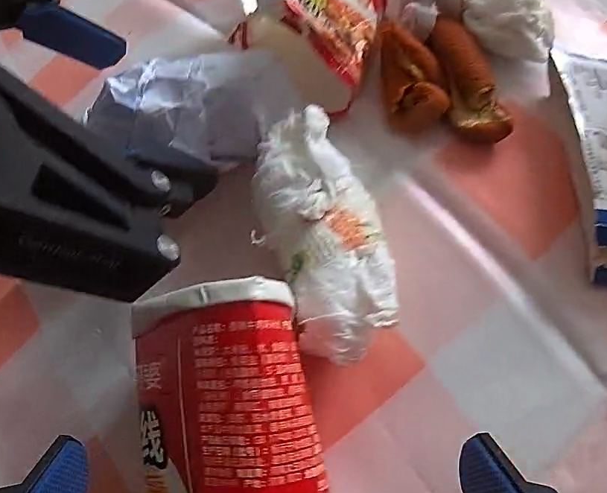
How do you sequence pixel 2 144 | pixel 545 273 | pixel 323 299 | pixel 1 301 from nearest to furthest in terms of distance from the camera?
pixel 2 144 < pixel 323 299 < pixel 545 273 < pixel 1 301

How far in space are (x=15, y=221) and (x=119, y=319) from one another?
0.10 metres

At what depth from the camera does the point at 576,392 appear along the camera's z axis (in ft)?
0.43

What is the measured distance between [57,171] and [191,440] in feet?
0.23

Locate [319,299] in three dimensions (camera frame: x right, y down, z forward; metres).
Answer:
(0.004, 0.015, 0.129)

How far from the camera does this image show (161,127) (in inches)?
5.89

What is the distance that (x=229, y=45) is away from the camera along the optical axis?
218mm

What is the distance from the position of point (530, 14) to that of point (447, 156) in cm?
8.2

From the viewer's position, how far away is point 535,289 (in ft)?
0.49

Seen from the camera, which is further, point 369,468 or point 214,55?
point 214,55

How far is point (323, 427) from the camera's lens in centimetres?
14.2

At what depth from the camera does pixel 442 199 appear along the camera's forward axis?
0.17m

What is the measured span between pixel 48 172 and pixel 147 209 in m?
0.03

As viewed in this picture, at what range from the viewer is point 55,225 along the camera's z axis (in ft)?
0.27

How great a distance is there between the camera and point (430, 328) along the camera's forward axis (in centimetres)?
14.9

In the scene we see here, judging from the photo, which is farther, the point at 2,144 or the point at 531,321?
the point at 531,321

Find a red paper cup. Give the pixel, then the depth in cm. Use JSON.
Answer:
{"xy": [240, 446], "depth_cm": 10.1}

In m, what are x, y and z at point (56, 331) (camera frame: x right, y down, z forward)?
(-0.104, 0.033, 0.171)
